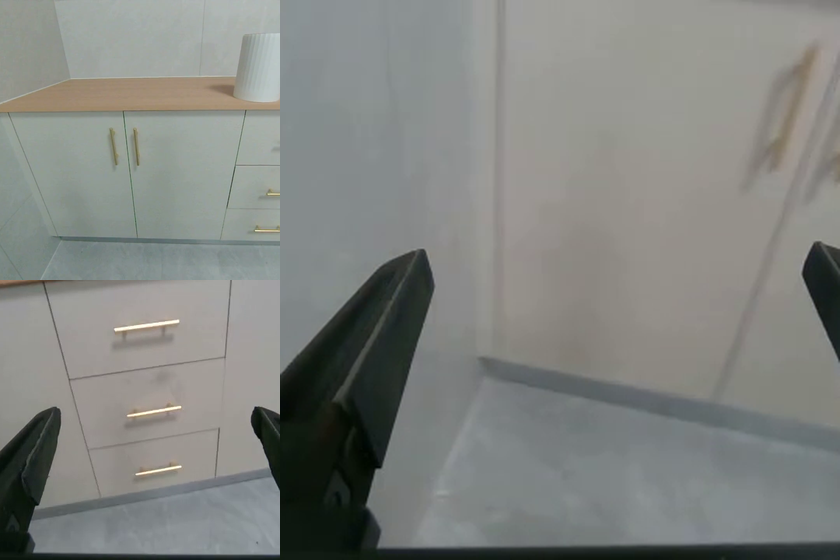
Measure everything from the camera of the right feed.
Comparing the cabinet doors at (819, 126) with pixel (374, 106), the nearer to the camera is pixel (374, 106).
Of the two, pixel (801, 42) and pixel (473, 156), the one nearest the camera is pixel (801, 42).
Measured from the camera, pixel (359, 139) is 48.1 centimeters away.
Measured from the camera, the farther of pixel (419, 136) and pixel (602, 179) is pixel (602, 179).
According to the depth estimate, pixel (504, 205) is 73.9 centimeters from the camera.
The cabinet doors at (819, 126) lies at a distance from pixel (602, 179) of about 27.1 centimeters.
